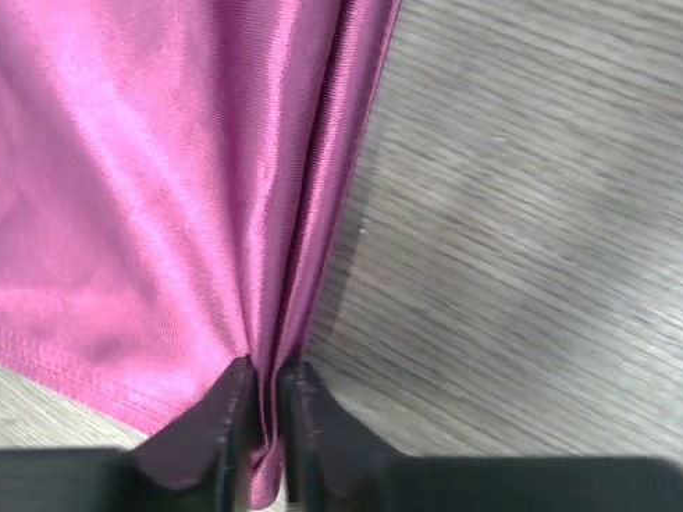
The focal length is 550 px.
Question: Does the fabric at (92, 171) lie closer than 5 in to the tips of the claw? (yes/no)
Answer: yes

